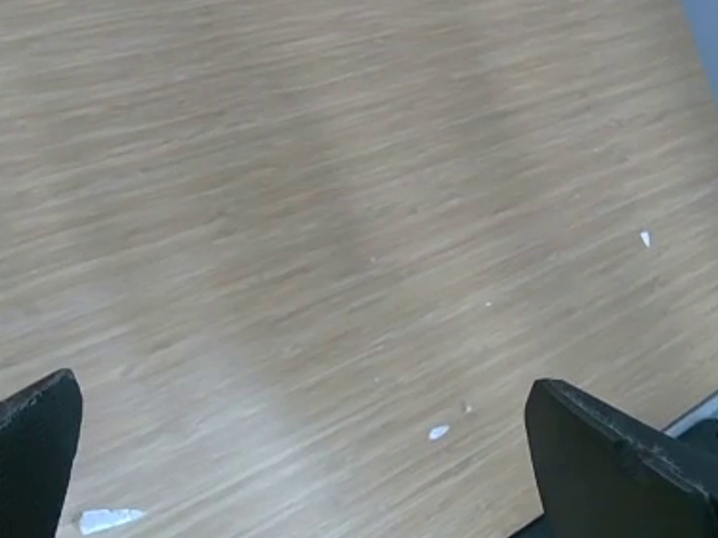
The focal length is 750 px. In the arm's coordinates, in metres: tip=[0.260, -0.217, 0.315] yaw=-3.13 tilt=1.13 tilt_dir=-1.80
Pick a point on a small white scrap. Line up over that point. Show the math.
Small white scrap: at (98, 519)
Where the gripper would land: (69, 428)
Gap right in the image ≈ 0.018 m
Gap up in the image ≈ -0.050 m
Image right, in the arm's axes = (cos(yaw), sin(yaw)) = (cos(-3.13), sin(-3.13)) = (-1.000, -0.012)
Image up, in the arm's axes = (-sin(yaw), cos(yaw)) = (0.012, -1.000)
Move = gap right × image right + gap up × image up = 0.018 × (-1.000, -0.012) + (-0.050) × (0.012, -1.000) = (-0.019, 0.050) m
Target = tip + move = (0.260, -0.217) + (-0.019, 0.050) = (0.241, -0.167) m
Length of the move = √((-0.019)² + 0.050²) = 0.053 m
Lined up already (within 0.02 m)? 0.053 ≥ 0.02, so no
